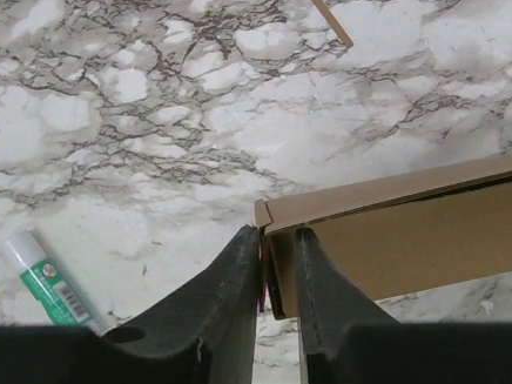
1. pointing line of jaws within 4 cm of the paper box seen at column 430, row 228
No
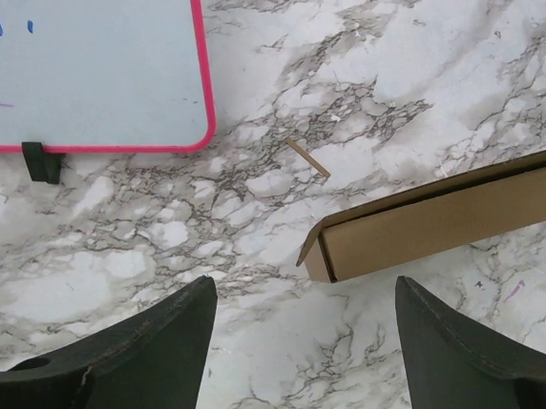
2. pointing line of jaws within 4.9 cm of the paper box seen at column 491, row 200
No
